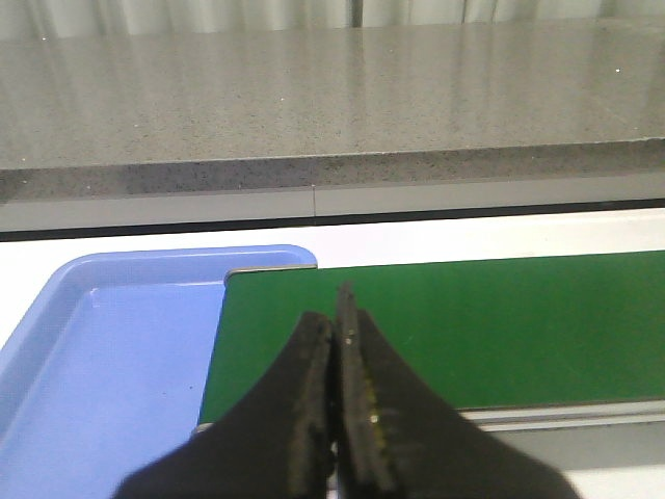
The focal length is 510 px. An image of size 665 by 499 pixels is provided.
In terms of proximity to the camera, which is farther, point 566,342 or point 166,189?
point 166,189

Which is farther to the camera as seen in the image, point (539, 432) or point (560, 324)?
point (560, 324)

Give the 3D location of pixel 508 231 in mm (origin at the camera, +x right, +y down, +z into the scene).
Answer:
(205, 6, 597)

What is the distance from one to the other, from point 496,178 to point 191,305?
0.371 meters

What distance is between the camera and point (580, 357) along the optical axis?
34.8 cm

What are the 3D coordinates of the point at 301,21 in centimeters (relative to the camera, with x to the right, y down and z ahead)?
(-6.8, -44.3, 110.8)

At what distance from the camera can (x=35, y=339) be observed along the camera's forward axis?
447 mm

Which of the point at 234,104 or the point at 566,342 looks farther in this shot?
the point at 234,104

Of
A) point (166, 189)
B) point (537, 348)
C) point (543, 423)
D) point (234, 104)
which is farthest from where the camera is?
point (234, 104)

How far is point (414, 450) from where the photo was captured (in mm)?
65

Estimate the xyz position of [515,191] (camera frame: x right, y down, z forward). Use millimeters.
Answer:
(221, -42, 619)

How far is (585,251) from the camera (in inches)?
22.05

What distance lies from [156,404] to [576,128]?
0.531 metres

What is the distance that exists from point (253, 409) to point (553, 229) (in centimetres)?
58.5

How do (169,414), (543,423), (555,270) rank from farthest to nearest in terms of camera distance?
(555,270)
(169,414)
(543,423)

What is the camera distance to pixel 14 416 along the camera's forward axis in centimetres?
39.9

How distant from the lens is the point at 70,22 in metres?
1.070

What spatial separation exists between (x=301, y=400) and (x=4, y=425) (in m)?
0.415

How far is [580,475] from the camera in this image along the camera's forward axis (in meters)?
0.355

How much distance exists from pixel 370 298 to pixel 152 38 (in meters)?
0.874

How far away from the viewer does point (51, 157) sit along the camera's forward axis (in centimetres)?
58.6

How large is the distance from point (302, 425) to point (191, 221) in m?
0.579

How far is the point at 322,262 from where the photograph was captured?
0.567 meters
